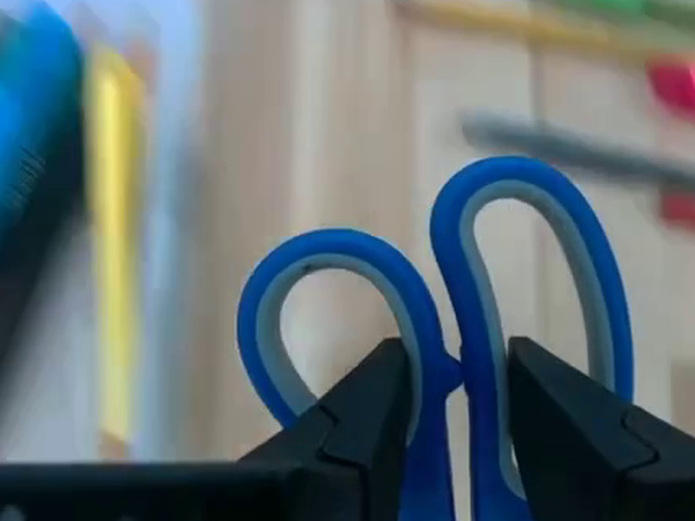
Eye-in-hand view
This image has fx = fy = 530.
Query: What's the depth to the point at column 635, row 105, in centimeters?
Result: Around 17.7 cm.
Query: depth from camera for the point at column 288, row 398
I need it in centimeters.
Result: Around 10.5 cm.
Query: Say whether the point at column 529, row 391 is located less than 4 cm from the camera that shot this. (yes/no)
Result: No.
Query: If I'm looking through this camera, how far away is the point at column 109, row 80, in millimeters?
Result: Around 195 mm.
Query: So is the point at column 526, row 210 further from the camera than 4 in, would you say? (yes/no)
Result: Yes.
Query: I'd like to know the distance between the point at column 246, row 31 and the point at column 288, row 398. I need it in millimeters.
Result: Around 158 mm.
